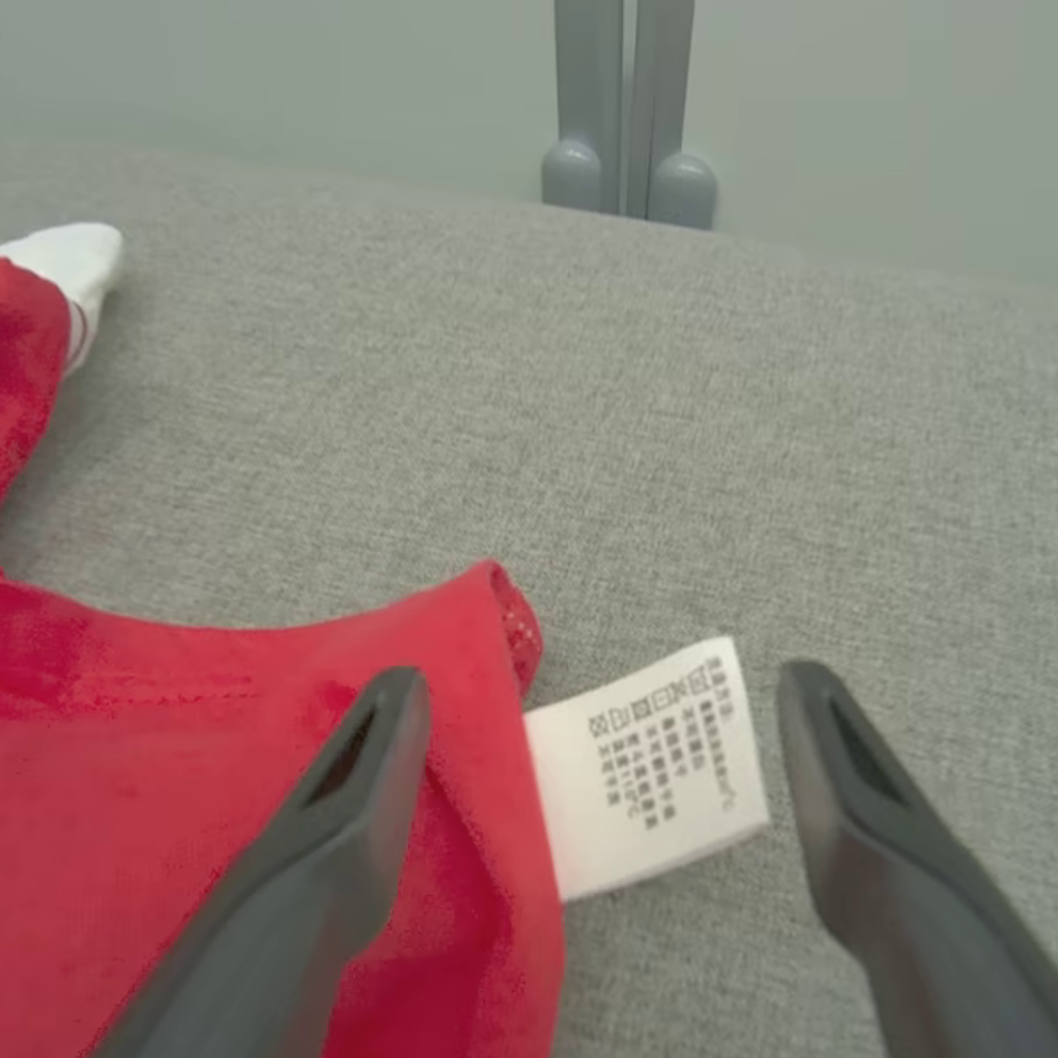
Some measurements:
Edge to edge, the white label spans 2.9 centimetres.
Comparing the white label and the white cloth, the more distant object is the white cloth.
